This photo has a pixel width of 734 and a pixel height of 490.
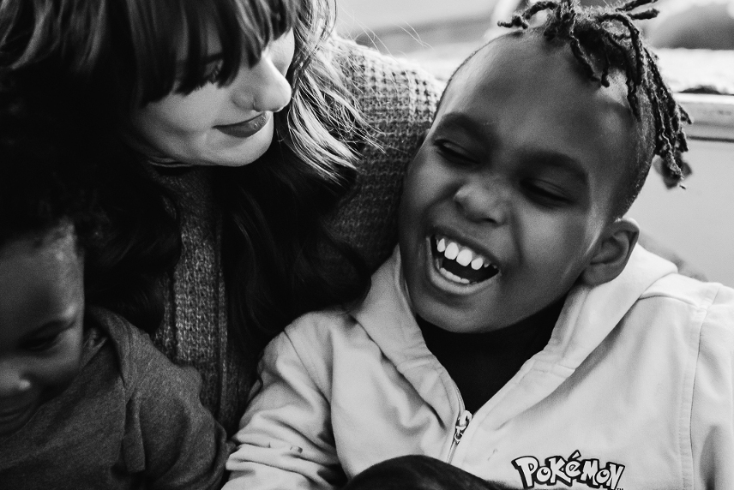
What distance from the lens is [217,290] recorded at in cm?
92

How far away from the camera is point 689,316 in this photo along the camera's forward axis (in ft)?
2.83

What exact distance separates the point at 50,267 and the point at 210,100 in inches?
6.8

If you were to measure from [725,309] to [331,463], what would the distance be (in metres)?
0.35

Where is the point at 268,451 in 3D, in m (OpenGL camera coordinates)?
(-0.08, -0.17, -0.87)

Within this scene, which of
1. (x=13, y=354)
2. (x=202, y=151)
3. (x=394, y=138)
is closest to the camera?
(x=13, y=354)

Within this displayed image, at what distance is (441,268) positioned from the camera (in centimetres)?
88

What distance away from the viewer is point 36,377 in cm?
70

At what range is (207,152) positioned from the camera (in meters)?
0.82

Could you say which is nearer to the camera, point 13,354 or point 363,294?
point 13,354

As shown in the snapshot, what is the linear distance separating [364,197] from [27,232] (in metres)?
0.36

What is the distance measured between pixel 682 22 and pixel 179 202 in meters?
1.35

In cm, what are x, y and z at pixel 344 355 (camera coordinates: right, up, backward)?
(-2, -9, -90)

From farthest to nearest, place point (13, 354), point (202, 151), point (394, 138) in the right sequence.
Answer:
point (394, 138) > point (202, 151) > point (13, 354)

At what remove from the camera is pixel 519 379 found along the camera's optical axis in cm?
85

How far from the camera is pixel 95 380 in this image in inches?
31.6

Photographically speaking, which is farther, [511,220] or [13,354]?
[511,220]

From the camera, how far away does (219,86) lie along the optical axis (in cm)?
77

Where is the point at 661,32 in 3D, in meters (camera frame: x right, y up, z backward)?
(0.54, 0.39, -2.00)

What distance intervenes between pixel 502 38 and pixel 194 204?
0.29 m

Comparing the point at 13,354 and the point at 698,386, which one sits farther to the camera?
the point at 698,386

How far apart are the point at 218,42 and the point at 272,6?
0.16 feet

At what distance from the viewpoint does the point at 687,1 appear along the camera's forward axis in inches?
79.5
